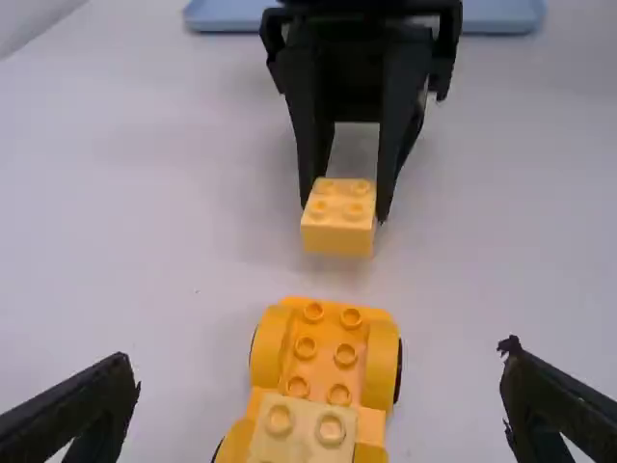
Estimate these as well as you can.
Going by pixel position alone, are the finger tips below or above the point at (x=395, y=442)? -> Above.
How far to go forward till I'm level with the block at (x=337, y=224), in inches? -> 3.2in.
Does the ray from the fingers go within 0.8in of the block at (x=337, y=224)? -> Yep.
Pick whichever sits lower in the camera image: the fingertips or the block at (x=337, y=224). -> The fingertips.
